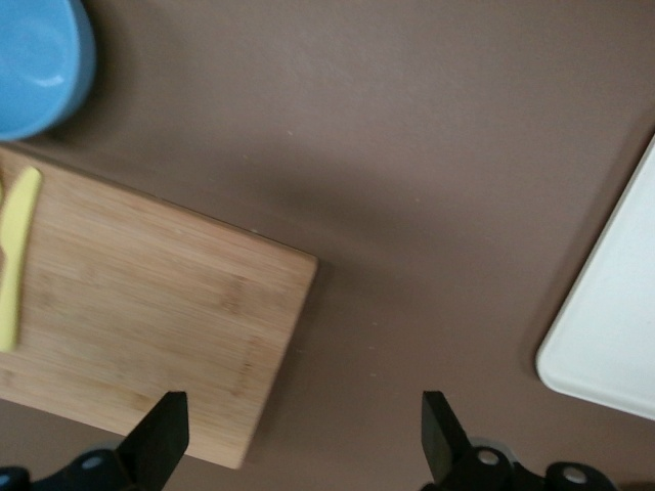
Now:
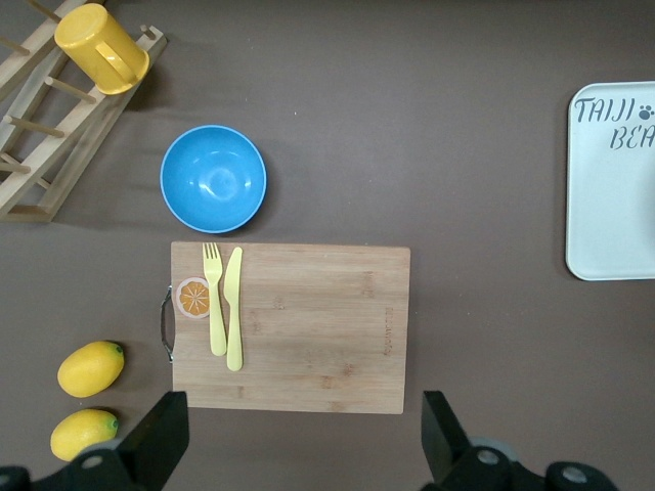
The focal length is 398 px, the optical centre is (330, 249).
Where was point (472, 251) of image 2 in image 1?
[411, 295]
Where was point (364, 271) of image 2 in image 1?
[235, 274]
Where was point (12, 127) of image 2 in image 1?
out of view
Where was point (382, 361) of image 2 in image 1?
[227, 401]
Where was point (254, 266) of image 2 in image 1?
[58, 208]
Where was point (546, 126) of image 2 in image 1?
[608, 143]
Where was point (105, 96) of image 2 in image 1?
out of view
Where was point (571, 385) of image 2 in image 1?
out of view
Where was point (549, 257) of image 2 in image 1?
[516, 339]
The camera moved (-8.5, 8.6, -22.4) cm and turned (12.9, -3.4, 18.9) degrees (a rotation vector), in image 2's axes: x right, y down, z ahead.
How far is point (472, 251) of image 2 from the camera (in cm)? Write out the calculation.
Match in image 1: (411, 295)
Lens distortion: small
Corrected for the turn = (411, 295) rotated by (-12.9, 3.4, -18.9) degrees = (466, 354)
Disparity in y = 354 − 251 = 103 px
Pixels from centre = 354 − 249 = 105 px
Depth = (focal length × move down − pixels from centre × move ahead) / disparity = (398 × 8.6 − 105 × (-22.4)) / 103 = (3422.8 − (-2352)) / 103 = 5774.8 / 103 = 56.1 cm
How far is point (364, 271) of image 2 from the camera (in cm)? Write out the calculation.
Match in image 1: (235, 274)
Lens distortion: small
Corrected for the turn = (235, 274) rotated by (-12.9, 3.4, -18.9) degrees = (284, 392)
Disparity in y = 392 − 271 = 121 px
Pixels from centre = 392 − 249 = 143 px
Depth = (focal length × move down − pixels from centre × move ahead) / disparity = (398 × 8.6 − 143 × (-22.4)) / 121 = (3422.8 − (-3203.2)) / 121 = 6626 / 121 = 54.8 cm
